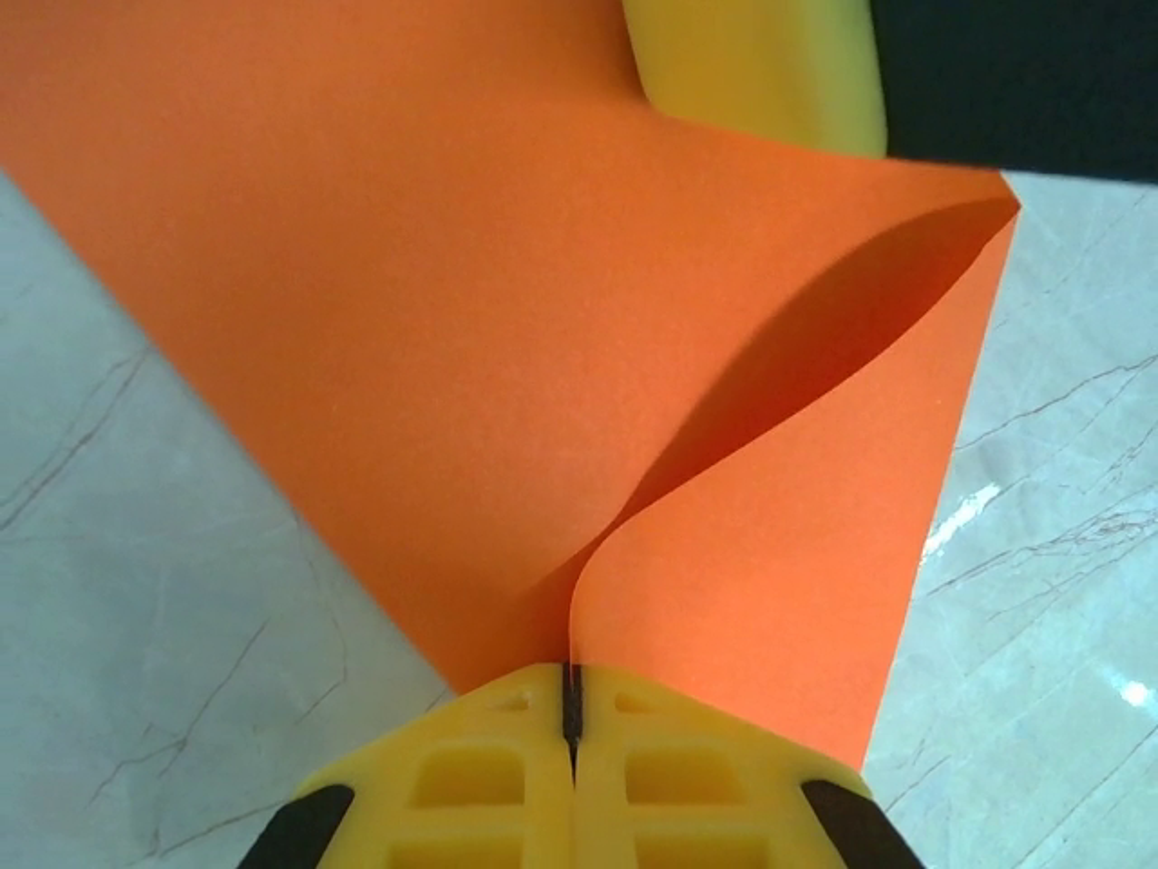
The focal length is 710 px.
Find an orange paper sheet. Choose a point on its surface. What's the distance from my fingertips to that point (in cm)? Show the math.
Where the fingertips would meet: at (574, 705), depth ≈ 9.3 cm
Orange paper sheet: at (552, 343), depth ≈ 8.4 cm
Ahead = object depth − fingertip depth = 8.4 − 9.3 = -0.9 cm
Right of the fingertips ≈ -0.3 cm
Down from the fingertips ≈ -4.6 cm
Straight-line distance = √(ahead² + right² + down²) = √((-0.9)² + (-0.3)² + (-4.6)²) = 4.7 cm
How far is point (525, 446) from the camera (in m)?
0.085
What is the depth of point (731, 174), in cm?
8.7
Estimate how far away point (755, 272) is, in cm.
9.0
